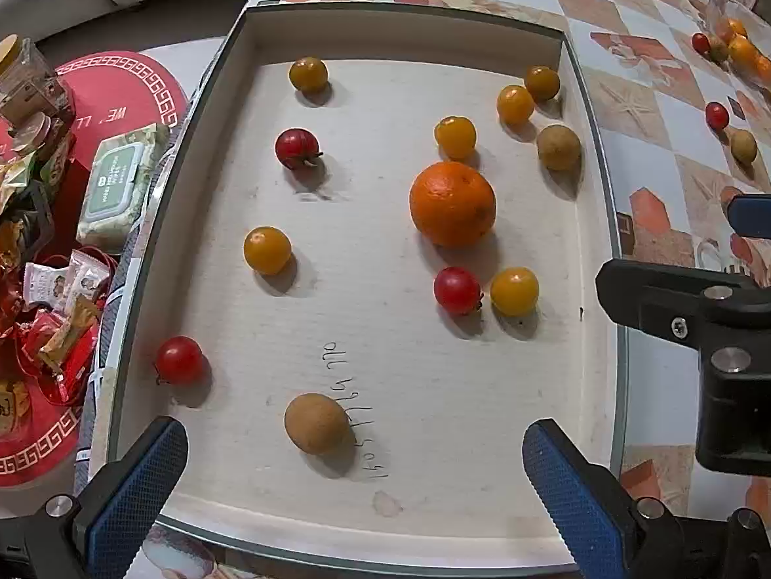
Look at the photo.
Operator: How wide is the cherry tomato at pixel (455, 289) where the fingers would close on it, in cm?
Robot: 2.0 cm
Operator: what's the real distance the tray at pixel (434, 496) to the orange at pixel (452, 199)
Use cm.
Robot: 12.5 cm
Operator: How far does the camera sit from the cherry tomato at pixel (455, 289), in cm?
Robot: 16.4 cm
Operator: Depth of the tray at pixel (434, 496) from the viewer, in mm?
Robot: 157 mm
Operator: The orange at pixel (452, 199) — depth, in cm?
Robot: 15.7 cm
